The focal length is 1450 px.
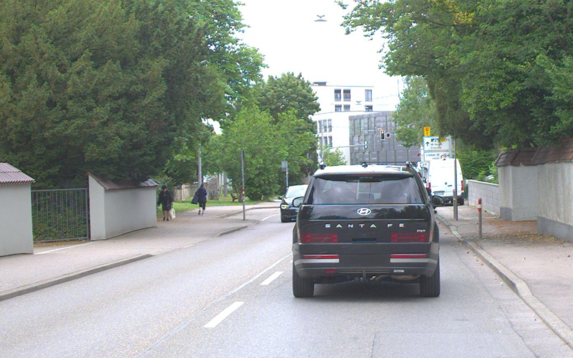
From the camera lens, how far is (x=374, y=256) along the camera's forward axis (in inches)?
685

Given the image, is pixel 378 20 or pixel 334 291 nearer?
pixel 334 291

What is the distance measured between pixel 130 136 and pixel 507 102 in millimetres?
15137

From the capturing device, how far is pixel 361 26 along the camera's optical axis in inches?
1394

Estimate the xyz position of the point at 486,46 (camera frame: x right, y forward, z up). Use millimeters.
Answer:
(4218, 30560, 2773)

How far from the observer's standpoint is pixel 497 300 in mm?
19255

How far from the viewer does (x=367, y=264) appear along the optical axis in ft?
57.1

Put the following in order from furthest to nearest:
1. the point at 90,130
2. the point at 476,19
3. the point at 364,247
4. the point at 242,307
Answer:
the point at 90,130, the point at 476,19, the point at 242,307, the point at 364,247

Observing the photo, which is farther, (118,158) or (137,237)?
(137,237)

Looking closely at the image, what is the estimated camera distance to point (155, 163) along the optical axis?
45397 millimetres

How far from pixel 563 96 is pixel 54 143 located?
57.9 ft

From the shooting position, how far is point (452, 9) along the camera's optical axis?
31443mm

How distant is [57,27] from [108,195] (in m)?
5.14

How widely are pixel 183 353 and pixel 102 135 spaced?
2915 cm

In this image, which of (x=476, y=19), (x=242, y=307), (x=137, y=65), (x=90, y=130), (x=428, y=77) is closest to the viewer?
(x=242, y=307)

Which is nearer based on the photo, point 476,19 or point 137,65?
point 476,19

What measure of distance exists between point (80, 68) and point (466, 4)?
1552 centimetres

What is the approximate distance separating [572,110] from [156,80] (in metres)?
18.1

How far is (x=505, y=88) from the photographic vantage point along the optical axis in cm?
3048

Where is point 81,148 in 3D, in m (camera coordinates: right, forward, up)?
(-6.02, 42.67, 0.88)

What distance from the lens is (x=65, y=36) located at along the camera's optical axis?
140 ft

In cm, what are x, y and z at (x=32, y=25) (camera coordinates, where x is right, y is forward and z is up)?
(-734, 4218, 440)

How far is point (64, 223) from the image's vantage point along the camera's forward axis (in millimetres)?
43082
